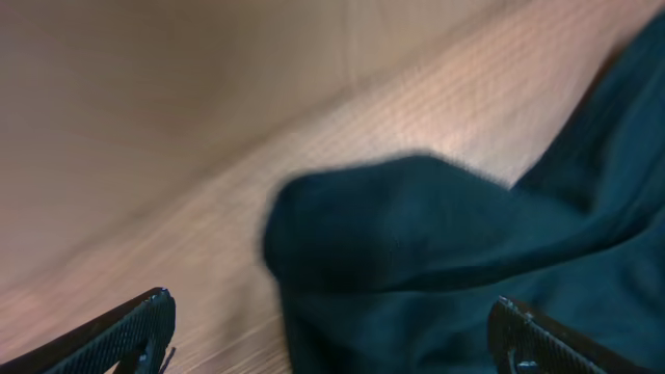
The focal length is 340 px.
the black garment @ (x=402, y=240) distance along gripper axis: 0.108 m
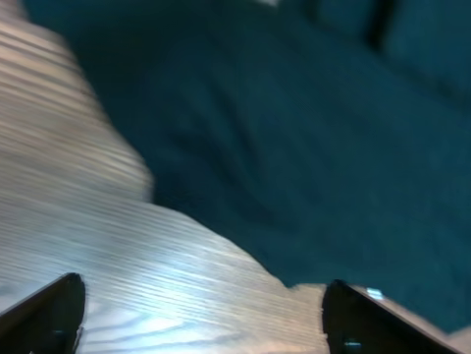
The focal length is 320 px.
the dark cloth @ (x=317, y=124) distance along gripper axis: 0.144 m
